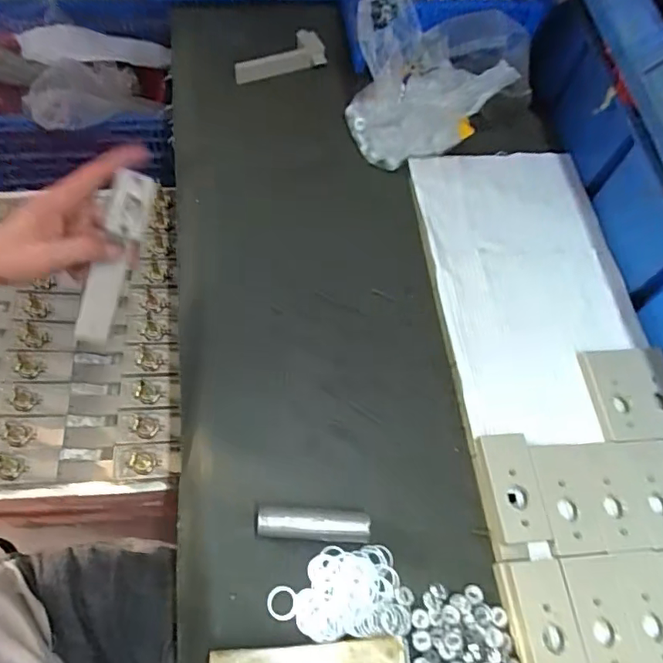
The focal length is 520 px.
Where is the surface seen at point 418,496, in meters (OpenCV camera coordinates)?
(0.079, 0.152, 0.480)

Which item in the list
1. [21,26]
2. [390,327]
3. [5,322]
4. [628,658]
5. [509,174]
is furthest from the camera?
[21,26]

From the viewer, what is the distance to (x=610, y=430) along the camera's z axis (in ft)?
1.66

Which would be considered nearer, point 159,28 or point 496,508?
point 496,508

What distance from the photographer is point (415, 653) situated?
40.7 centimetres

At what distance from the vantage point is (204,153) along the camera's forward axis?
625 mm

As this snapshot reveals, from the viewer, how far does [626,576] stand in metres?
0.44

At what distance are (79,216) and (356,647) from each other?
412 millimetres

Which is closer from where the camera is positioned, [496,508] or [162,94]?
[496,508]

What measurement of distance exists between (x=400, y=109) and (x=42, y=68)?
0.84 meters

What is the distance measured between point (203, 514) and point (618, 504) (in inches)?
14.39

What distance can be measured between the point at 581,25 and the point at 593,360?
407 millimetres

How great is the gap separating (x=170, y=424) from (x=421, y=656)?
416mm

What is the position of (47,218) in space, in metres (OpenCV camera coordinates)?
(-0.243, -0.097, 0.437)

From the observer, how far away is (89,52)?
1.03 metres

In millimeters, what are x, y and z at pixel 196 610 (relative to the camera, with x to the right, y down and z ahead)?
(-110, 228, 415)

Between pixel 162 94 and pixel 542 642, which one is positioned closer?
pixel 542 642

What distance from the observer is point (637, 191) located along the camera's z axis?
58.7 centimetres

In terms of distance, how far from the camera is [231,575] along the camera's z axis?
1.385 feet

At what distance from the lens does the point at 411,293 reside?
564mm

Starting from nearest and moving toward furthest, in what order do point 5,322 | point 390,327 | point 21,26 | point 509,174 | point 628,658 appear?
1. point 628,658
2. point 390,327
3. point 509,174
4. point 5,322
5. point 21,26

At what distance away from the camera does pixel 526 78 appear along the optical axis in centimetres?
69.2

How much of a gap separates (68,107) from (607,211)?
894 mm
